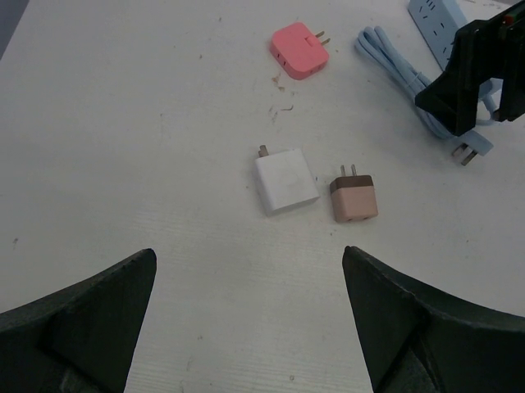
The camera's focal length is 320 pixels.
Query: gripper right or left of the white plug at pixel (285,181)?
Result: left
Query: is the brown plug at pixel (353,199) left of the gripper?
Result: no
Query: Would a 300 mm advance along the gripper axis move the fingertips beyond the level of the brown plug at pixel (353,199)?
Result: yes
